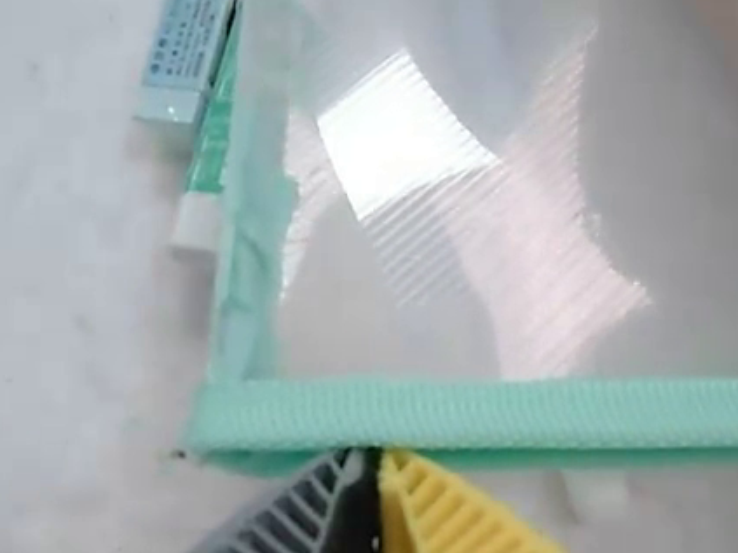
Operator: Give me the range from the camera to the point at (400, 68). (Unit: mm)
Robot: 191
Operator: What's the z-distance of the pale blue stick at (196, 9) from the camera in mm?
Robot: 189
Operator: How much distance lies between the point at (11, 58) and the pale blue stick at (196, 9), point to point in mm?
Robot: 57
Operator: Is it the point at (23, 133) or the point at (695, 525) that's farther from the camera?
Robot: point at (23, 133)
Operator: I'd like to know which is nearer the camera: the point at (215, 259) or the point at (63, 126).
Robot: point at (215, 259)
